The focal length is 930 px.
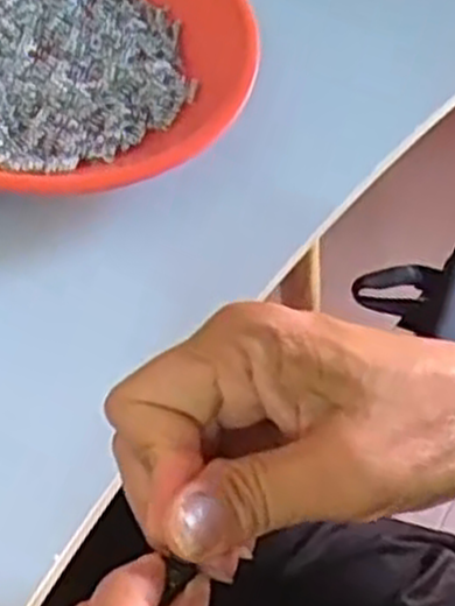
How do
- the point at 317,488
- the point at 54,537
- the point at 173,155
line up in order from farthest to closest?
the point at 173,155
the point at 54,537
the point at 317,488

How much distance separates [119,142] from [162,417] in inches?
7.64

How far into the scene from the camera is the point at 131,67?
44.4cm

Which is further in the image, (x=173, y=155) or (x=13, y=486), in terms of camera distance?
(x=173, y=155)

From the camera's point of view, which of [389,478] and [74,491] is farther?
[74,491]

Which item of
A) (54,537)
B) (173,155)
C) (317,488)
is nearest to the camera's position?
(317,488)

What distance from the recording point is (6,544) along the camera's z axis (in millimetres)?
321

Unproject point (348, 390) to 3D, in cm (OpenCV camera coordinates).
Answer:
(3.2, 2.4, 25.3)

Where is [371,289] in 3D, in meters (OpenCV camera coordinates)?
(0.133, -0.012, 0.886)

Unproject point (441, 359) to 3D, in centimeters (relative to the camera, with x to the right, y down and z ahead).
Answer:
(5.9, 1.6, 26.6)

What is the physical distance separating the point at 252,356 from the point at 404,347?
1.70 inches

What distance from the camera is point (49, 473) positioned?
0.350m

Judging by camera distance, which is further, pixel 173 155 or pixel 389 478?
pixel 173 155

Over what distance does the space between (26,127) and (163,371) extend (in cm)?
19.5

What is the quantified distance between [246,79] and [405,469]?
0.779 feet

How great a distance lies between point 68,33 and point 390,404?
0.281 metres

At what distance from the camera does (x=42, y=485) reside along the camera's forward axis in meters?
0.345

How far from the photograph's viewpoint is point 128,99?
1.425 ft

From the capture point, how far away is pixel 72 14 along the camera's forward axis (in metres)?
0.457

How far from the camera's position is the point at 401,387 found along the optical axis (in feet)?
0.836

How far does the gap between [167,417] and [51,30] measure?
0.855 feet

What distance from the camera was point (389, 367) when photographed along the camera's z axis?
259mm

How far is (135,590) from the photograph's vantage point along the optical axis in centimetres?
22.7
